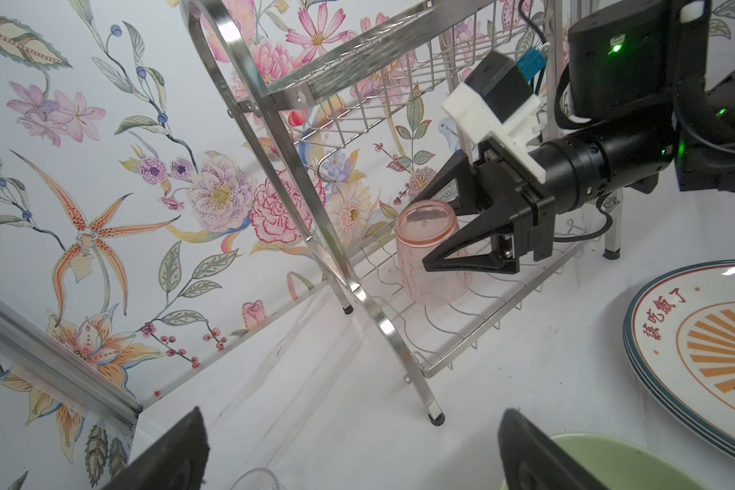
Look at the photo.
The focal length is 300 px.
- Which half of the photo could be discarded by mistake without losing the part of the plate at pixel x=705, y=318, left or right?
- Left.
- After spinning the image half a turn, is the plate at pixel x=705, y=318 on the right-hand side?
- No.
